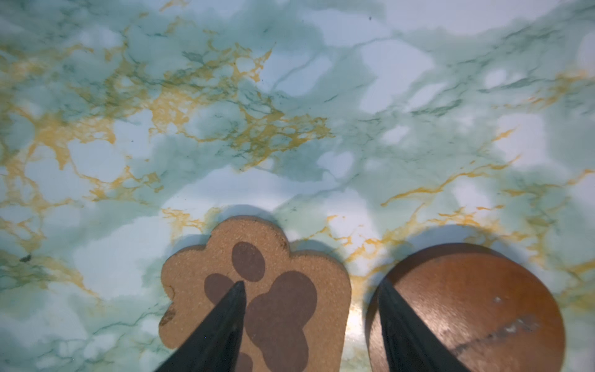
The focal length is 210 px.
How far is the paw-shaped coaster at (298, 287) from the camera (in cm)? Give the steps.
Physical size ≈ 11.8 cm
Edges: (165, 290), (350, 298)
Size in pixels = √((350 - 165)² + (298 - 290)²) = 185 px
Distance from the camera = focal length × physical size / size in pixels = 210 × 11.8 / 185 = 13.4 cm
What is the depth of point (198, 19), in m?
0.122
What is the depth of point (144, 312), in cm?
14.4
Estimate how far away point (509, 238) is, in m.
0.124
